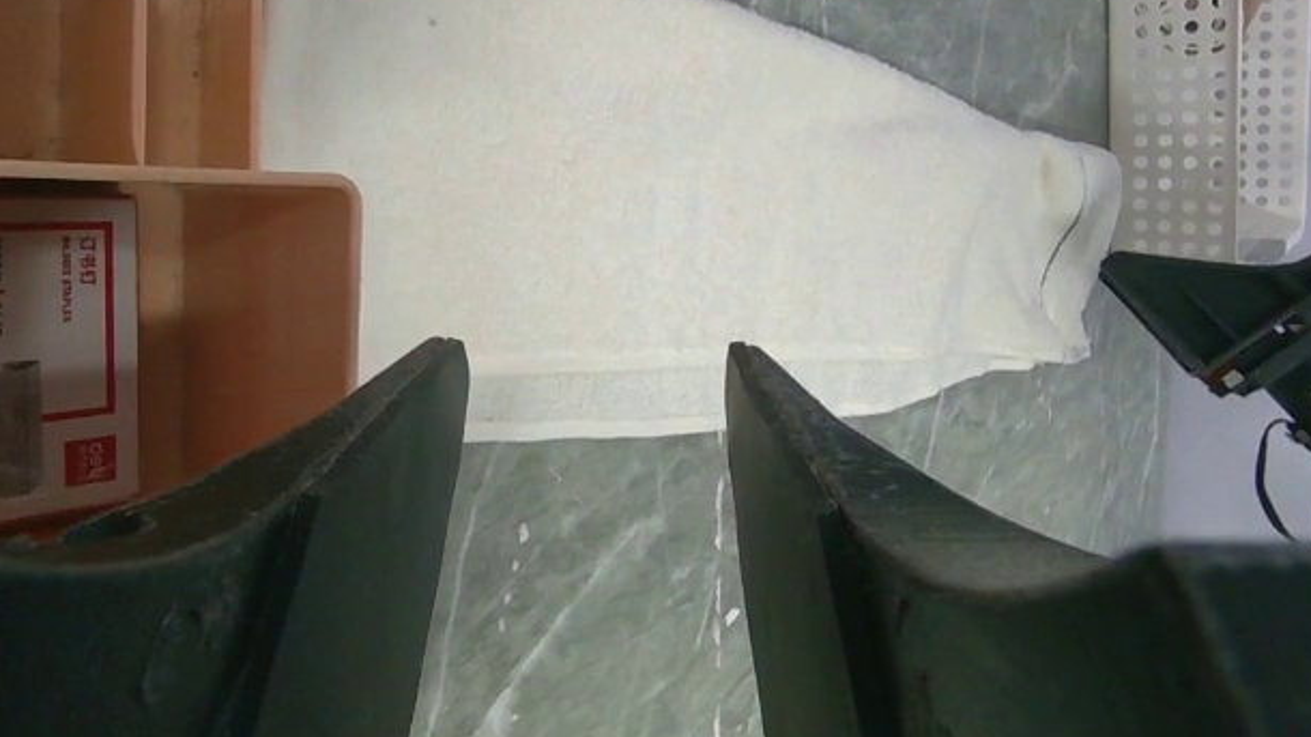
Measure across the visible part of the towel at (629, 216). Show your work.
Actual span ≈ 18.0 cm
Edges: (537, 439), (719, 1)
Span in pixels = √((719 − 537)² + (439 − 1)²) = 474 px
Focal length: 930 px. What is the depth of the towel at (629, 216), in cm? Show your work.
Depth = focal length × actual span / span in pixels = 930 × 18.0 / 474 = 35.3 cm
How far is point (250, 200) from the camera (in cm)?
19.5
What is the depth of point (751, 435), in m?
0.115
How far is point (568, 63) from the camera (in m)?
0.312
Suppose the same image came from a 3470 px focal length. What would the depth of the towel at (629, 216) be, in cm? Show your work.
Depth = focal length × actual span / span in pixels = 3470 × 18.0 / 474 = 131.8 cm
